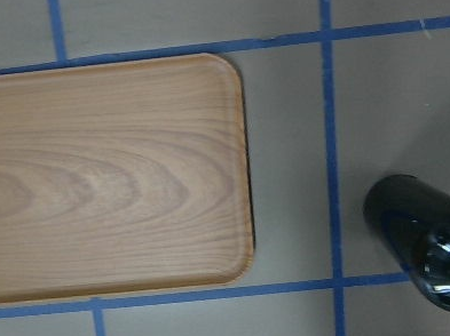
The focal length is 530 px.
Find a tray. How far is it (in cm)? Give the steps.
Pixel: (81, 180)
Edges: (72, 69), (96, 294)
Span in pixels = sqrt((96 - 72)^2 + (294 - 69)^2) = 226 px
Physical span: about 22.3 cm
Distance from the camera = focal length * physical span / span in pixels = 530 * 22.3 / 226 = 52.3 cm
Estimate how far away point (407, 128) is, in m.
0.50
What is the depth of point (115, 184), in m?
0.51
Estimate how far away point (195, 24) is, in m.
0.48
